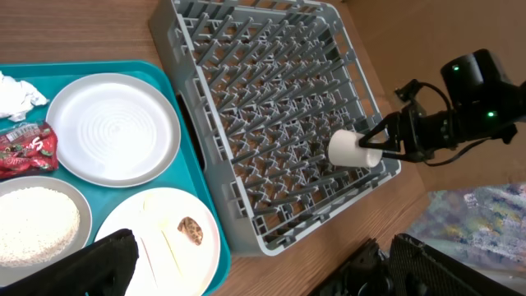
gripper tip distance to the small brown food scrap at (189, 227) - 37.3 cm
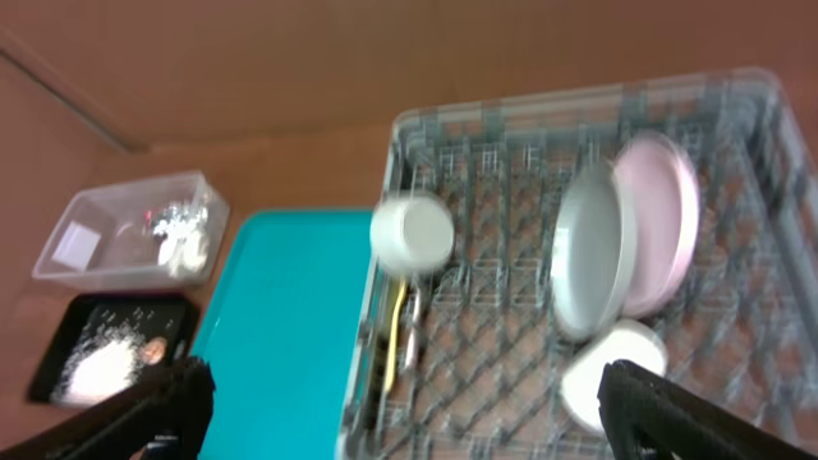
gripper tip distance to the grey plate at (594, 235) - 42.6 cm
